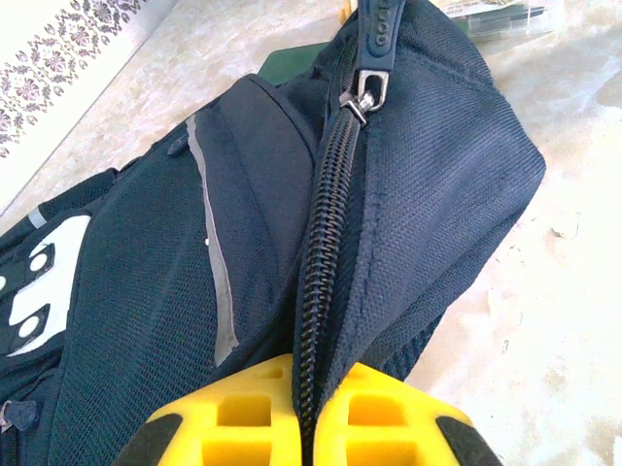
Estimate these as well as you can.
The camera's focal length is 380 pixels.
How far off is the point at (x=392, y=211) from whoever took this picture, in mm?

It's roughly 89 mm from the lens.

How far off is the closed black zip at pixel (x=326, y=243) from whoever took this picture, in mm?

It's roughly 83 mm from the lens.

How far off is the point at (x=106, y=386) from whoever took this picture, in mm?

It's roughly 150 mm from the lens.

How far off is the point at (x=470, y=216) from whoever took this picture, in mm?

It's roughly 110 mm from the lens.

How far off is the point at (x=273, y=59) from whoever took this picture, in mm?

It's roughly 390 mm from the lens.

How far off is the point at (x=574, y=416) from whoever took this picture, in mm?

It's roughly 167 mm from the lens.

